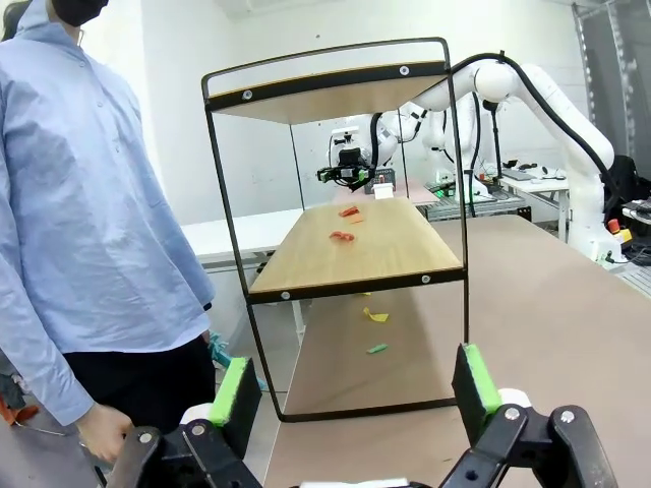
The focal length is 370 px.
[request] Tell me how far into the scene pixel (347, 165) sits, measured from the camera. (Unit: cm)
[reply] Roughly 97.3cm from the viewpoint.
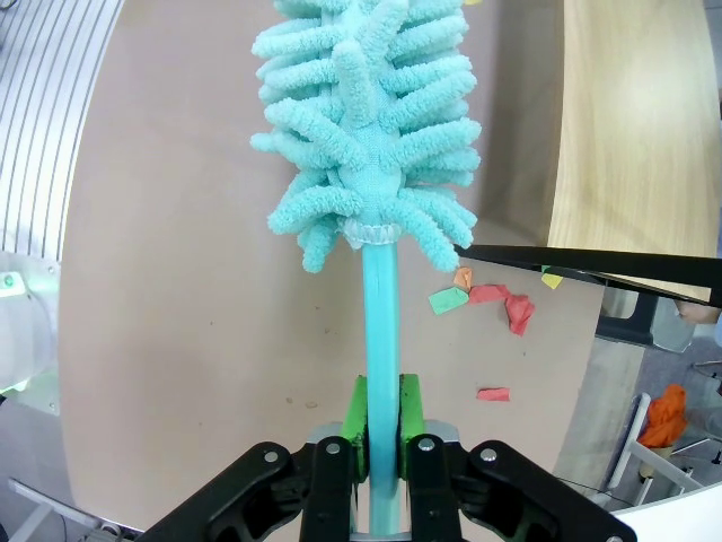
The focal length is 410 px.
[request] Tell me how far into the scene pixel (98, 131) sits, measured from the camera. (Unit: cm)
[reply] Roughly 33.5cm from the viewpoint.
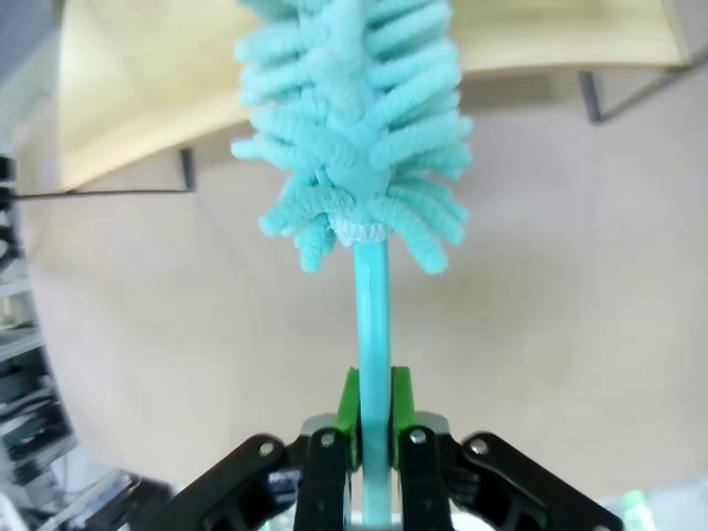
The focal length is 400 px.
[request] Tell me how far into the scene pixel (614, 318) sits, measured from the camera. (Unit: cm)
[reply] Roughly 30.3cm from the viewpoint.
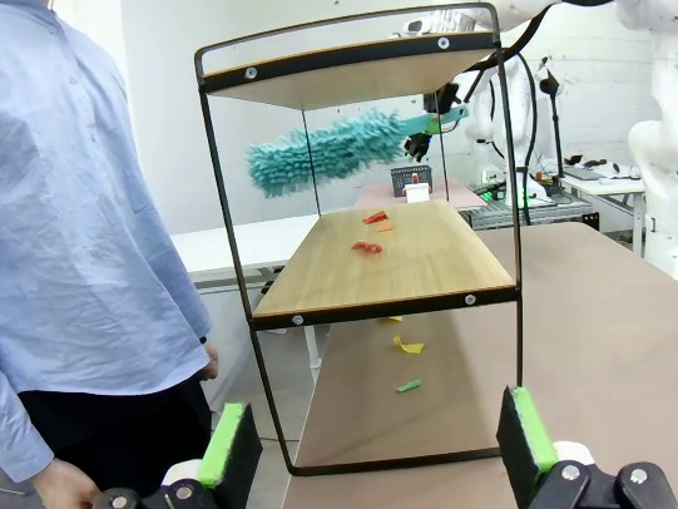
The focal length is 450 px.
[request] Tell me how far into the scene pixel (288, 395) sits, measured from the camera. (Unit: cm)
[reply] Roughly 204.9cm from the viewpoint.
